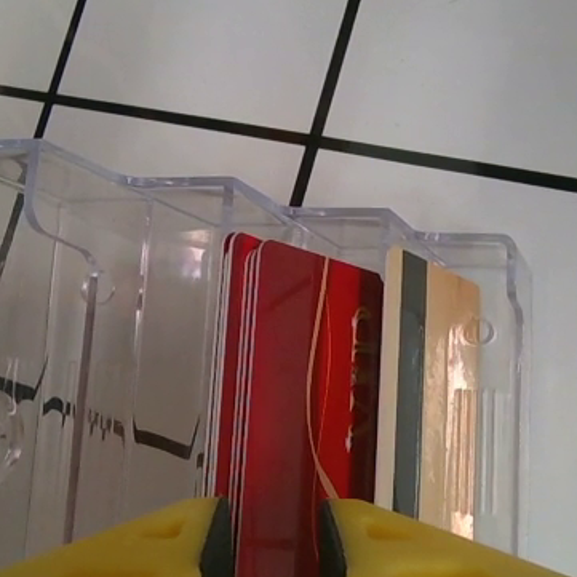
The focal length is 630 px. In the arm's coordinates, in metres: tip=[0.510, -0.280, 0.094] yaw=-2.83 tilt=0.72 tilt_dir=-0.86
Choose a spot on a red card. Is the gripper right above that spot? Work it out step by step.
Red card: pixel (293, 374)
Spot straight below the gripper: (304, 513)
Offset right in the image ≈ -0.001 m
Offset up in the image ≈ 0.023 m
Image right, in the arm's axes = (cos(yaw), sin(yaw)) = (cos(-2.83), sin(-2.83)) = (-0.952, -0.307)
Image up, in the arm's axes = (-sin(yaw), cos(yaw)) = (0.307, -0.952)
Move = offset right × image right + offset up × image up = -0.001 × (-0.952, -0.307) + 0.023 × (0.307, -0.952) = (0.008, -0.022) m
Goal = tip + move = (0.510, -0.280) + (0.008, -0.022) = (0.518, -0.302) m
Length of the move = √(0.008² + (-0.022)²) = 0.023 m
Lined up (within 0.02 m)? 0.023 ≥ 0.02, so no
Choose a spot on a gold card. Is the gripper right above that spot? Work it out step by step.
Gold card: pixel (453, 392)
Spot straight below the gripper: (304, 513)
Offset right in the image ≈ 0.024 m
Offset up in the image ≈ 0.022 m
Image right, in the arm's axes = (cos(yaw), sin(yaw)) = (cos(-2.83), sin(-2.83)) = (-0.952, -0.307)
Image up, in the arm's axes = (-sin(yaw), cos(yaw)) = (0.307, -0.952)
Move = offset right × image right + offset up × image up = 0.024 × (-0.952, -0.307) + 0.022 × (0.307, -0.952) = (-0.016, -0.028) m
Goal = tip + move = (0.510, -0.280) + (-0.016, -0.028) = (0.494, -0.308) m
Length of the move = √((-0.016)² + (-0.028)²) = 0.032 m
Lined up (within 0.02 m)? 0.032 ≥ 0.02, so no
